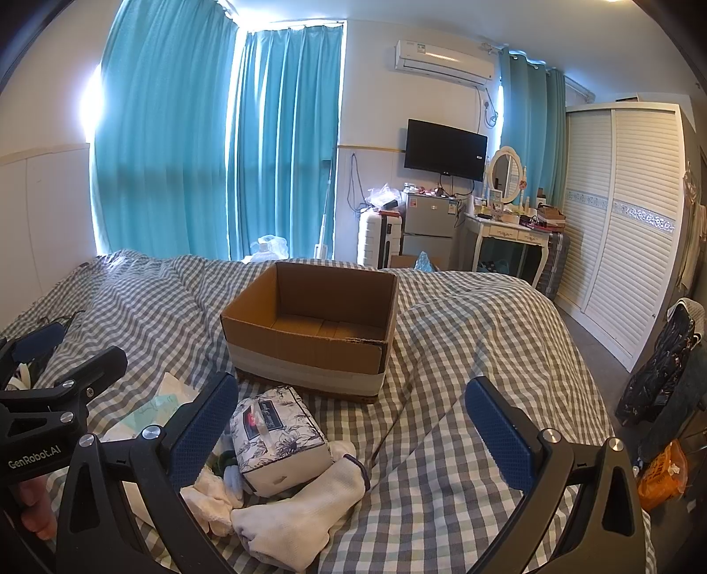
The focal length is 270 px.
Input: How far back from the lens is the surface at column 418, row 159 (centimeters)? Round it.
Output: 194
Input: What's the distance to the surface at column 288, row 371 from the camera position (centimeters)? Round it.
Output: 33
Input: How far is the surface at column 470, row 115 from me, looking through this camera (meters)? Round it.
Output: 1.78
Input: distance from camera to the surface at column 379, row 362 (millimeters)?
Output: 308
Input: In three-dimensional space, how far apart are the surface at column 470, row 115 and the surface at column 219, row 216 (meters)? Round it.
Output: 2.25
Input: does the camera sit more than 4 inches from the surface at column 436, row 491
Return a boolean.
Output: True
